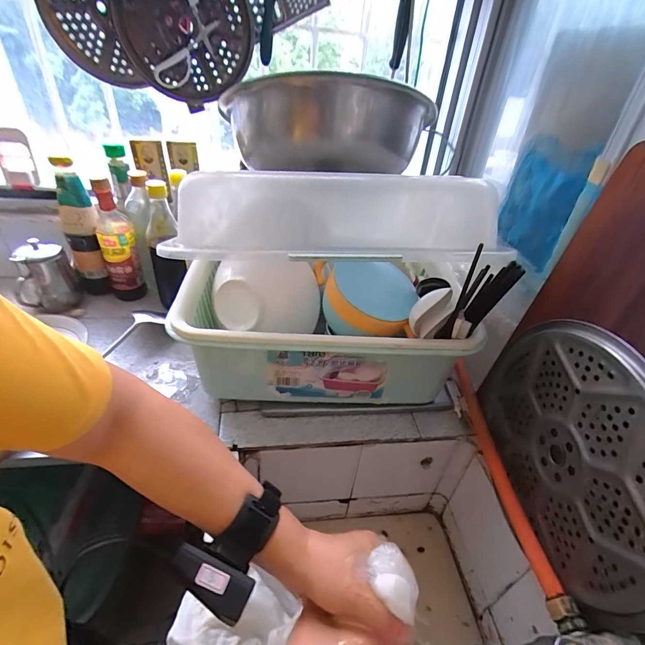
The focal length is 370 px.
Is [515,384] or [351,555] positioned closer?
[351,555]

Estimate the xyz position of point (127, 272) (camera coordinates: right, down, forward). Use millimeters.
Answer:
(-384, -98, 718)

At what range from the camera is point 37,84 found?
668 millimetres

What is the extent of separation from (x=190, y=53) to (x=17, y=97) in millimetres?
350

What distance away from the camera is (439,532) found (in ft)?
2.154

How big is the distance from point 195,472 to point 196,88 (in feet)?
2.056

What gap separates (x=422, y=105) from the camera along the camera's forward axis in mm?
518

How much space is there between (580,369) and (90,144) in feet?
2.920

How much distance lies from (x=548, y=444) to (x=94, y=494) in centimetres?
86.8

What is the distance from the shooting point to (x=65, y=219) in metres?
0.659

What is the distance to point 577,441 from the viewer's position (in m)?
0.363

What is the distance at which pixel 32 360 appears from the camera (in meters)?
0.232

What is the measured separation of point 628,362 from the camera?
0.310 metres

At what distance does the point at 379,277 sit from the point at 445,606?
52.6 centimetres

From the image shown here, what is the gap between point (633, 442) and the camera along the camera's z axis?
1.004 ft

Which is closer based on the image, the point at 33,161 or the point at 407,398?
the point at 407,398

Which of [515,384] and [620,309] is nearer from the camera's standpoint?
[620,309]

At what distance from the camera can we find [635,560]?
11.91 inches

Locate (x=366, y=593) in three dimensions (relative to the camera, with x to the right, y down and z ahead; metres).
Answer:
(0.037, 0.224, 0.302)

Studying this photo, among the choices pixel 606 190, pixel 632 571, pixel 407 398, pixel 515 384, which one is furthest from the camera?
pixel 407 398

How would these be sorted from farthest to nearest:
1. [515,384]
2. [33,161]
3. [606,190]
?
[33,161] > [515,384] > [606,190]

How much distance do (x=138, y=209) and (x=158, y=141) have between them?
0.141 metres

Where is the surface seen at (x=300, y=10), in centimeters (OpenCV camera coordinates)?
(-3.7, -51.7, 60.5)
